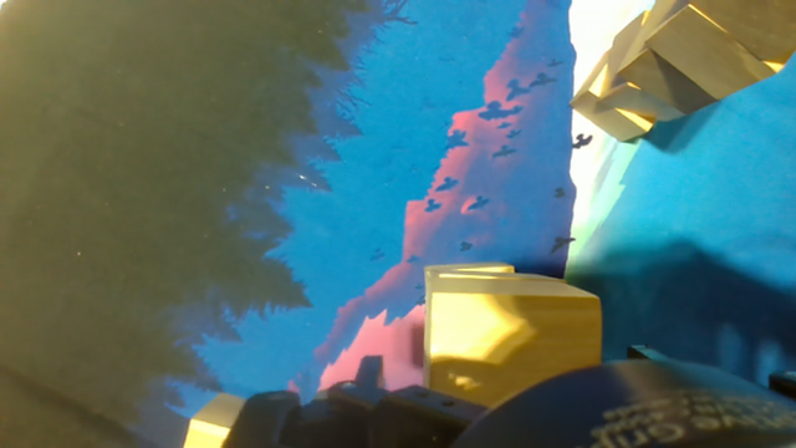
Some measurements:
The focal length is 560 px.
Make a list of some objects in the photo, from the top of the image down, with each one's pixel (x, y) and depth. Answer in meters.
- yellow wooden block: [692, 42]; 0.260 m
- yellow wooden block: [648, 70]; 0.307 m
- yellow wooden block: [624, 126]; 0.401 m
- yellow wooden block: [491, 337]; 0.195 m
- yellow wooden block: [209, 428]; 0.365 m

